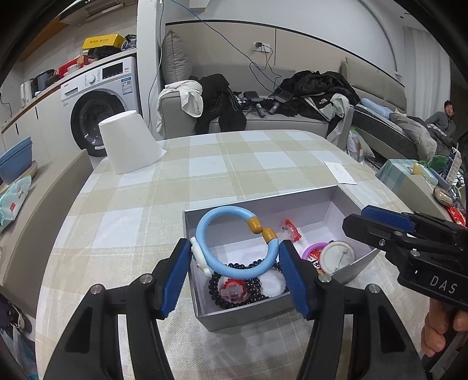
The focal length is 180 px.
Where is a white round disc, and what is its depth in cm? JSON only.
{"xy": [336, 257], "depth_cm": 16.0}
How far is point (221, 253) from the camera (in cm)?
19.5
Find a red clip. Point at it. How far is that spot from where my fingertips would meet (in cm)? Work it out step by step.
Where the fingertips would meet: at (233, 246), depth ≈ 13.1 cm
Red clip: at (291, 231), depth ≈ 19.8 cm
Ahead = object depth - fingertip depth = 19.8 - 13.1 = 6.7 cm
Right of the fingertips ≈ 6.7 cm
Down from the fingertips ≈ 0.2 cm
Straight-line distance = √(ahead² + right² + down²) = √(6.7² + 6.7² + 0.2²) = 9.5 cm
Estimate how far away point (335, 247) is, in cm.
16.7
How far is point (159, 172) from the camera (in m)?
0.332
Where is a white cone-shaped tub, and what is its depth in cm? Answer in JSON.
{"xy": [129, 143], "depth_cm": 30.6}
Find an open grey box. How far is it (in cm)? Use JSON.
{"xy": [263, 199], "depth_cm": 18.2}
